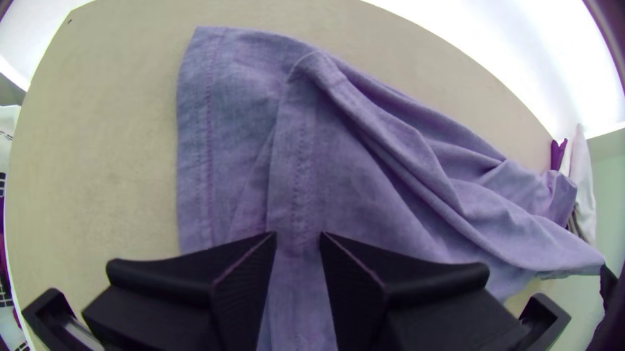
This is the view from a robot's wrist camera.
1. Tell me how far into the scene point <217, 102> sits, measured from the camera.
roughly 0.11 m
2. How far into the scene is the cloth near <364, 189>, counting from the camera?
roughly 0.12 m
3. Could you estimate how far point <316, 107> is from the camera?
roughly 0.12 m
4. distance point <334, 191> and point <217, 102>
roughly 0.08 m
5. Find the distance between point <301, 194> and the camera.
roughly 0.11 m
